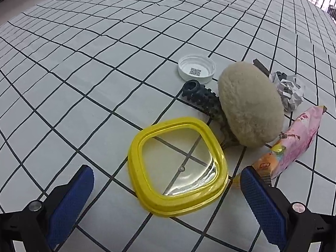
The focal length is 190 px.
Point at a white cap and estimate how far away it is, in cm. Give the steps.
Location: (195, 67)
Edges: (177, 65), (215, 72)
Size in the image = sqrt((215 - 177)^2 + (72 - 65)^2) = 39 px
True size: about 4.3 cm
Depth = focal length * true size / size in the image = 190 * 4.3 / 39 = 20.9 cm
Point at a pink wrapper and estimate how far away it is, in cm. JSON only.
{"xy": [291, 146], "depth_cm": 11.5}
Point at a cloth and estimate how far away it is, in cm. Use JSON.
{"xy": [74, 62], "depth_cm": 21.2}
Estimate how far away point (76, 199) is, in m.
0.09
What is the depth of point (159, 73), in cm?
20.2
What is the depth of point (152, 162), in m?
0.14
